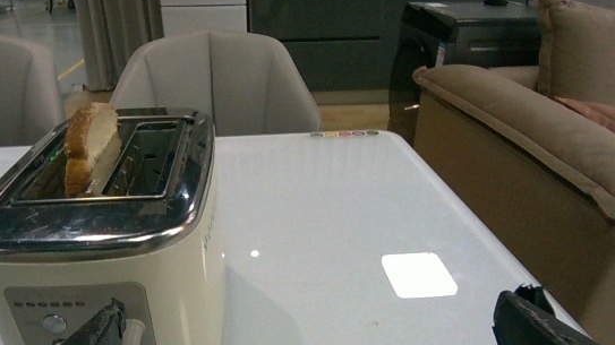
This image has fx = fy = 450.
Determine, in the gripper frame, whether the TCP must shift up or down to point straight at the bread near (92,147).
It's down.

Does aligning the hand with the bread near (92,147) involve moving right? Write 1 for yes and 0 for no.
0

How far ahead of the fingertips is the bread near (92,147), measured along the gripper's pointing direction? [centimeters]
Around 23.2 centimeters to go.

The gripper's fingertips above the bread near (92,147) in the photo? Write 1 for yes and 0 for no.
0.

